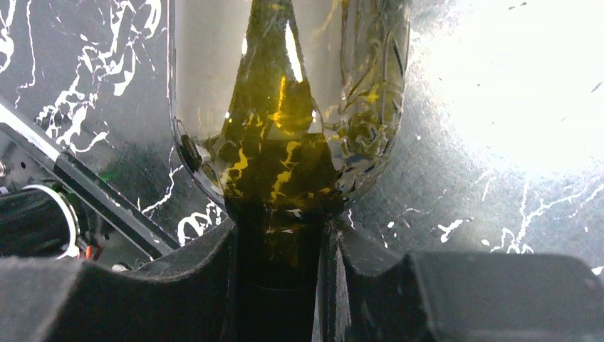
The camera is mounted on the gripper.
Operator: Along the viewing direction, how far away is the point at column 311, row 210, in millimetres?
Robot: 96
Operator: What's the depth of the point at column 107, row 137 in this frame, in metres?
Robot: 0.235
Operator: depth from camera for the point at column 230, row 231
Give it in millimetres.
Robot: 104
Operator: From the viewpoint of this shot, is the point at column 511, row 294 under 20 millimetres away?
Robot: no
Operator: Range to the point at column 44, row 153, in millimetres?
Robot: 258
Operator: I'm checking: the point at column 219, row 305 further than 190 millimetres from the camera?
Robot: no
